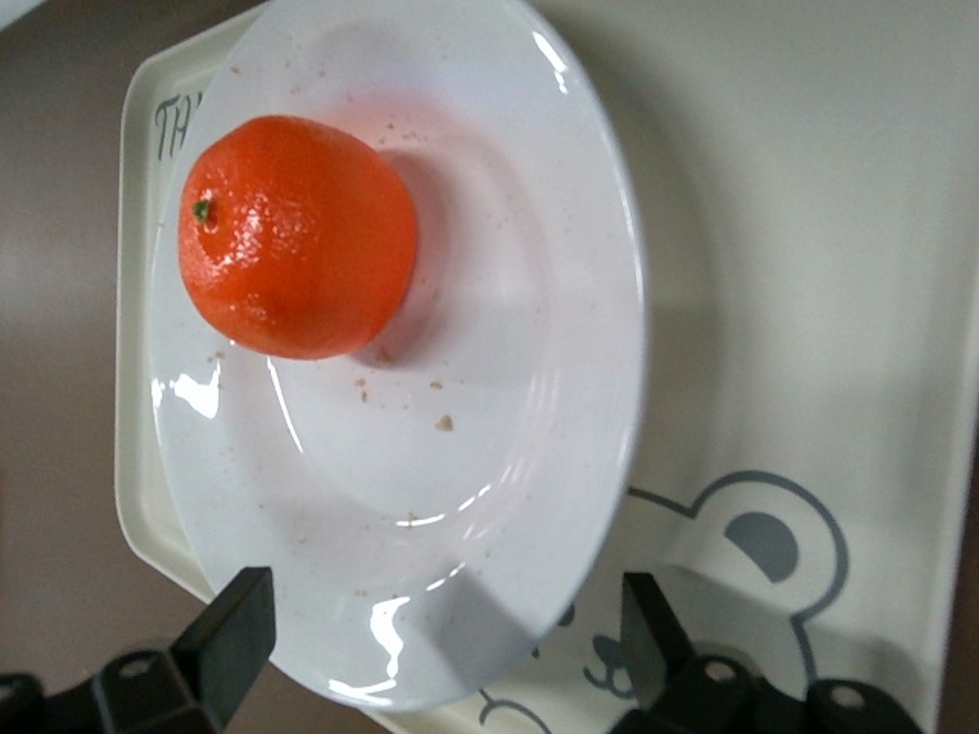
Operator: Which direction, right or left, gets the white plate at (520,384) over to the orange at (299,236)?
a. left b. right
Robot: a
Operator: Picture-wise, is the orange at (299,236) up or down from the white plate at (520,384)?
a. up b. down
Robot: a
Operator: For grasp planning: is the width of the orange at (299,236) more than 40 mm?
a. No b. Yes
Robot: b
